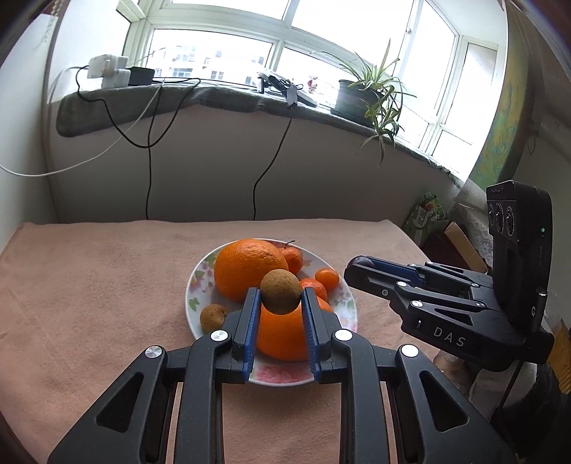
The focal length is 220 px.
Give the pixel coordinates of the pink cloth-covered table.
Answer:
[88, 286]

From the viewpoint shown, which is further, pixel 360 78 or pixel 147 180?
pixel 360 78

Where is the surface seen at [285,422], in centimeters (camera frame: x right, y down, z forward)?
(0.4, 15.8, 13.7)

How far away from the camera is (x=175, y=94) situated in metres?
0.293

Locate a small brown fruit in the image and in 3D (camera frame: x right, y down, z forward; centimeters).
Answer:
(211, 317), at (-5.5, 6.5, 16.1)

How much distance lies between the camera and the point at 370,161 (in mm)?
553

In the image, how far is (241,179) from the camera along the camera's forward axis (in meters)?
0.447

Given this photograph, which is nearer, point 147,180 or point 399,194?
point 147,180

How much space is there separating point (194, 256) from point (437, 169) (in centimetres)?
91.2

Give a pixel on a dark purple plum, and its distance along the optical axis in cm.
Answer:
(364, 262), 17.1 cm

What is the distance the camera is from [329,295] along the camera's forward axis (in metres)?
0.247

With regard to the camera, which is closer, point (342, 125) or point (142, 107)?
point (142, 107)

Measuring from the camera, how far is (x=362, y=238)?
1.340ft

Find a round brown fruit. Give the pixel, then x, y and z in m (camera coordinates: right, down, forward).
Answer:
(281, 290), at (0.000, 0.029, 0.117)

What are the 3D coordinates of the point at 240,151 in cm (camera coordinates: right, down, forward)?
(-8.0, -17.0, 40.8)

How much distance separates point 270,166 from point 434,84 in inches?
78.24

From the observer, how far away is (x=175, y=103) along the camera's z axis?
30.1cm

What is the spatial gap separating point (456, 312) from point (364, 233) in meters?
0.353

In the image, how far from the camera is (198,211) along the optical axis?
0.454m

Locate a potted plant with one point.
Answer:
[360, 97]

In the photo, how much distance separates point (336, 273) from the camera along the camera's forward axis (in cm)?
24.4

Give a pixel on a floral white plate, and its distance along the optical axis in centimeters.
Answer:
(200, 282), 20.8 centimeters

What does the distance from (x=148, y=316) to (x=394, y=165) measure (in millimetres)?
713
